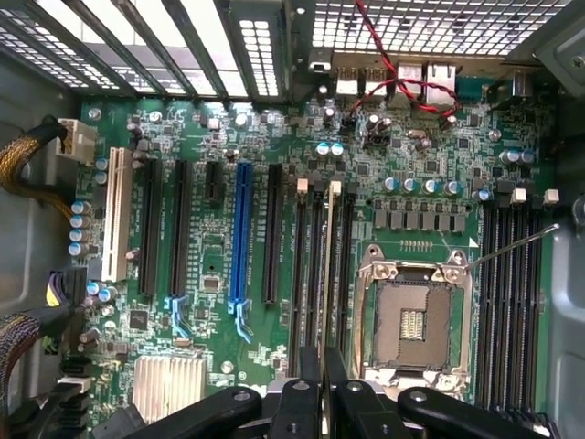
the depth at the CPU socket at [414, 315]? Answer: around 23.8 cm
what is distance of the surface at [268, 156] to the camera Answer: around 24.3 cm
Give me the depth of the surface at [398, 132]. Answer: around 24.2 cm
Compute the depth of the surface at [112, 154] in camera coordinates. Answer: around 22.8 cm
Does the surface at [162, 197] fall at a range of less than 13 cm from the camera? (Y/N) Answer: N
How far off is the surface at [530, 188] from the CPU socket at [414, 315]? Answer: around 11.3 cm
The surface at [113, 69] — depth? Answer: around 20.6 cm
